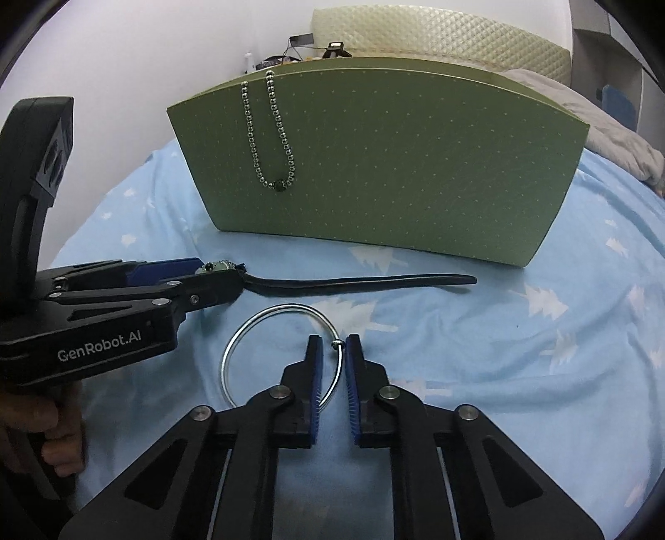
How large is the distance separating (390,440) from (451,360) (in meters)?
0.057

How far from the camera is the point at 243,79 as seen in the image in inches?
6.72

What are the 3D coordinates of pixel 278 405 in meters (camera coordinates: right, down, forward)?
(-0.016, 0.040, 0.072)

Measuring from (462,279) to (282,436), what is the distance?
12.0 cm

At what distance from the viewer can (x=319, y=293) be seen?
13.8 centimetres

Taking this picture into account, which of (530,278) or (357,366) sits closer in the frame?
(357,366)

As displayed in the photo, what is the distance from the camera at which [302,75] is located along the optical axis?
92 mm

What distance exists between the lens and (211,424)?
0.061m

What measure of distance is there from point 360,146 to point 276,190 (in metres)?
0.057

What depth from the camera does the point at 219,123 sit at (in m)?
0.116

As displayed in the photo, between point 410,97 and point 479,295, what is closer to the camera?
point 410,97

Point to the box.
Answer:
(415,165)

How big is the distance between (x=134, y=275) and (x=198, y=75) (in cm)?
140.8

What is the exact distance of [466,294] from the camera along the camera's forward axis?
130 mm

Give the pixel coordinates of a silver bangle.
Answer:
(282,353)

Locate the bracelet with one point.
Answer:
(270, 137)

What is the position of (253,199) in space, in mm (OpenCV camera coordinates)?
(-50, -50, 155)

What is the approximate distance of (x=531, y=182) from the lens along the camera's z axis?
93mm

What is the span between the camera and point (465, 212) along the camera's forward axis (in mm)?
123
